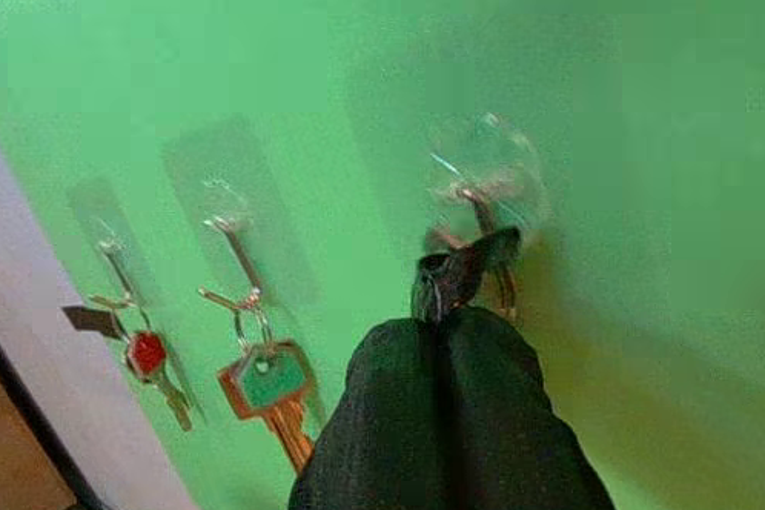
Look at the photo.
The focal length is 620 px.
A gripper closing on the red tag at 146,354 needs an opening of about 17mm.
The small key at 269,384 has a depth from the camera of 175mm.
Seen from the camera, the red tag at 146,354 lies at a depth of 247mm.
